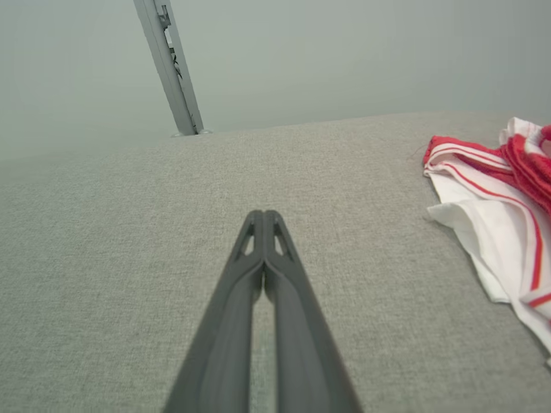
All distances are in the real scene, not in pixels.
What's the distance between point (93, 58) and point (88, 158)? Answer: Roughly 33.4 centimetres
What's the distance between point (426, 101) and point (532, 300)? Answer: Roughly 57.1 centimetres
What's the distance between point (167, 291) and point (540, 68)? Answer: Roughly 78.5 centimetres
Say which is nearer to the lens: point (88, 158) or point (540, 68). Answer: Point (88, 158)
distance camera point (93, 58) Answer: Roughly 55.5 centimetres
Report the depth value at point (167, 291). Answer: Roughly 18.0 centimetres
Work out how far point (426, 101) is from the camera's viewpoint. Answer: Roughly 60.7 centimetres
